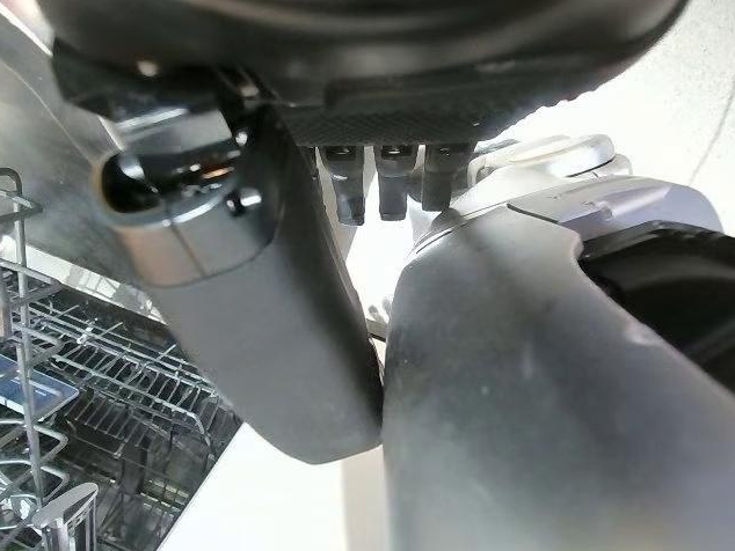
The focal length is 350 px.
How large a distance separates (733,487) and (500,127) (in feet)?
0.216

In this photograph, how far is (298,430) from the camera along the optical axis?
0.073m

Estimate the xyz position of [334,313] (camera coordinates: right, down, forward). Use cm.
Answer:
(-0.6, 0.7, 6.4)

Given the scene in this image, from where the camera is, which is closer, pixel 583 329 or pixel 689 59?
pixel 583 329

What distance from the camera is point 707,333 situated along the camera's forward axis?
6.7 centimetres

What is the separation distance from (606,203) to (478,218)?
38mm

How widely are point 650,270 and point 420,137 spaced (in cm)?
6.0

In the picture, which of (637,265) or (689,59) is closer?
(637,265)

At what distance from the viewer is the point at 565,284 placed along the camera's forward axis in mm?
71

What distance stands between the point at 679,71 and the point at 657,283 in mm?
739

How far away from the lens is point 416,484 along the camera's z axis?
0.194ft

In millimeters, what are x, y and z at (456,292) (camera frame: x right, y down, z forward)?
(21, 4, 83)

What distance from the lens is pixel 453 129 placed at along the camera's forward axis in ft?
0.225

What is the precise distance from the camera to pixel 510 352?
0.062m

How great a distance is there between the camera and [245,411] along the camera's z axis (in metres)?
0.067

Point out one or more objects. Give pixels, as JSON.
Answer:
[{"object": "basket", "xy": [99, 426]}]

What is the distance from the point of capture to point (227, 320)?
0.057 meters

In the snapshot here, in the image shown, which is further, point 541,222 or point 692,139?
point 692,139
